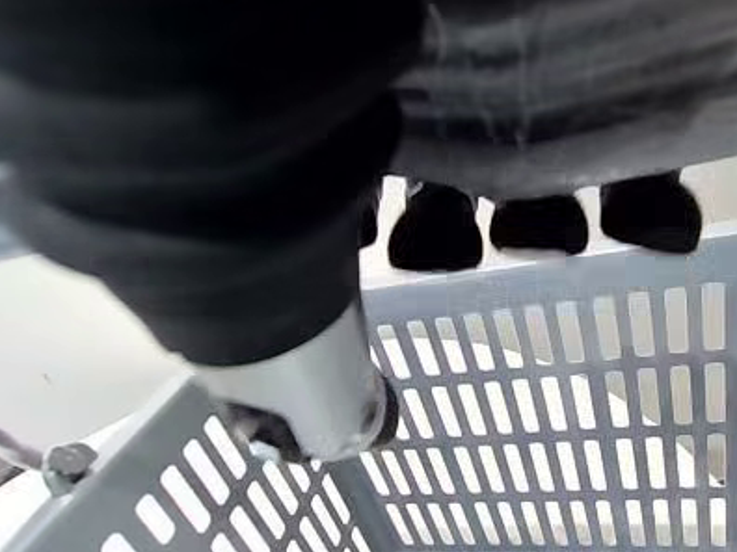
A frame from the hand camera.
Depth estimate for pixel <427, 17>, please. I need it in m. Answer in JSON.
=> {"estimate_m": 0.073}
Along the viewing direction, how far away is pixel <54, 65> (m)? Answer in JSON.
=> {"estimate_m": 0.058}
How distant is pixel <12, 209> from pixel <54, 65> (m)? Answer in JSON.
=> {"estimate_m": 0.029}
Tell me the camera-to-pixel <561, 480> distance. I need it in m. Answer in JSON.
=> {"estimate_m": 0.299}
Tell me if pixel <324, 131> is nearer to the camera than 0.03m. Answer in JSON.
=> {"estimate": false}
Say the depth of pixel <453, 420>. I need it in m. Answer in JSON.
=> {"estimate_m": 0.295}
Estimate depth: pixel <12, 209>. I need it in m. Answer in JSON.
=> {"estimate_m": 0.079}
